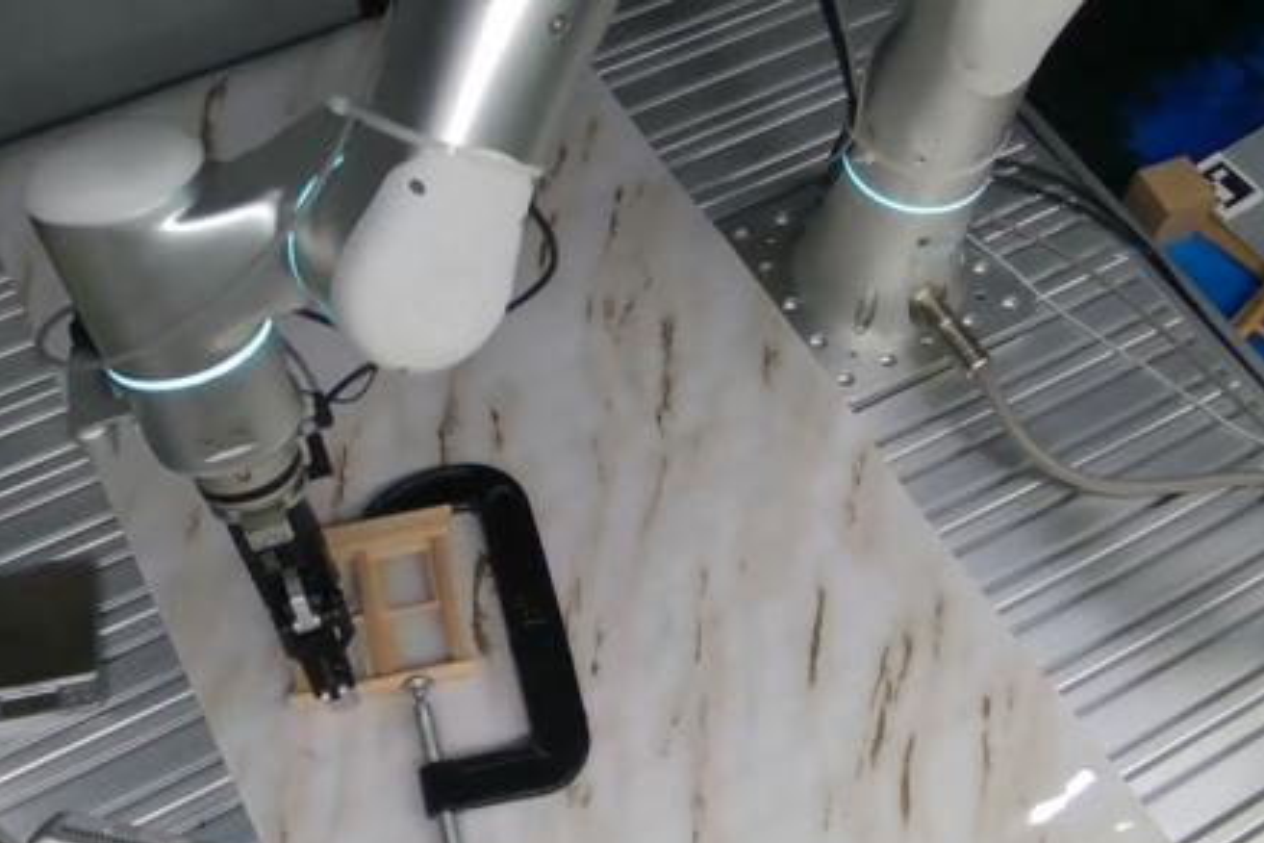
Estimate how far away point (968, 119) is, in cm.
98.7
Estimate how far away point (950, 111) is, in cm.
98.1
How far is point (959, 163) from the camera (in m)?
1.029
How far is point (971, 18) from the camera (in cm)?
88.9
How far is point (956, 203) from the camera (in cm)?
107.5
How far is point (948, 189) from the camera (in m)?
1.054
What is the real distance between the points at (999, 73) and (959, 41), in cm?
5.1
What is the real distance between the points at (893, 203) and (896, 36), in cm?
14.1
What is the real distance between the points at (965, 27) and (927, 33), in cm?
4.4
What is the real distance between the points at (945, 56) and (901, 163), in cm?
10.9
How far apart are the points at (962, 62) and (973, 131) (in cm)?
7.7
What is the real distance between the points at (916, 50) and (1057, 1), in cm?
10.0
